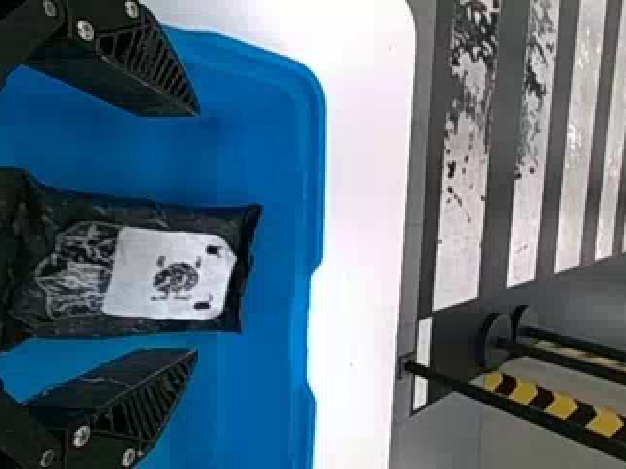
Which object has the greater depth, the spot at (388, 434) or the black packet seen at (132, 270)?
A) the spot at (388, 434)
B) the black packet seen at (132, 270)
Answer: A) the spot at (388, 434)
Does the spot at (531, 243) lie beyond 100 centimeters of the camera?
A) Yes
B) No
Answer: A) Yes
Which of the spot at (30, 77) and the spot at (411, 34) is the camera farther from?
A) the spot at (30, 77)
B) the spot at (411, 34)
Answer: B) the spot at (411, 34)
Which one is deeper in the image, the spot at (544, 90) or the spot at (249, 127)?
A) the spot at (544, 90)
B) the spot at (249, 127)
Answer: A) the spot at (544, 90)
Can you tell how far the spot at (374, 430) is from the camera?
A) 24.2 centimeters
B) 43.5 centimeters
C) 13.5 centimeters
Answer: B) 43.5 centimeters
